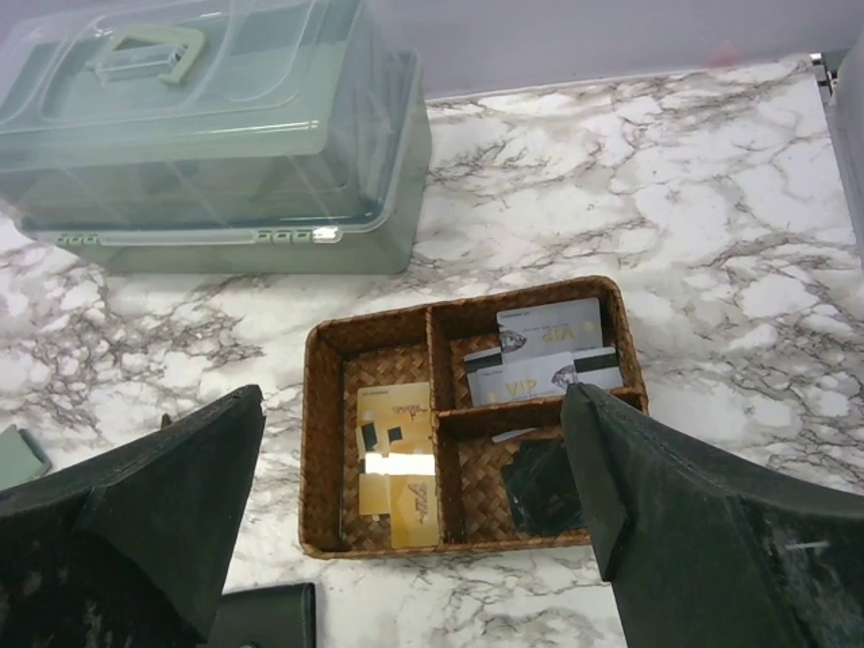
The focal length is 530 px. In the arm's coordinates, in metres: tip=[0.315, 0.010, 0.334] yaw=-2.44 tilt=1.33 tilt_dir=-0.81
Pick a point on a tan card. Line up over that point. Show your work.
Tan card: at (396, 466)
Spot straight below the gripper: (524, 520)
Error right in the picture ≈ -0.108 m
Error up in the picture ≈ 0.049 m
Picture right, in the arm's axes = (cos(yaw), sin(yaw)) = (cos(-2.44), sin(-2.44)) = (-0.764, -0.645)
Picture up, in the arm's axes = (-sin(yaw), cos(yaw)) = (0.645, -0.764)
Move = error right × picture right + error up × picture up = -0.108 × (-0.764, -0.645) + 0.049 × (0.645, -0.764) = (0.114, 0.032) m
New position = tip + move = (0.315, 0.010) + (0.114, 0.032) = (0.429, 0.042) m
Distance to move = √(0.114² + 0.032²) = 0.118 m
Lined up before moving (within 0.02 m)? 0.118 ≥ 0.02, so no
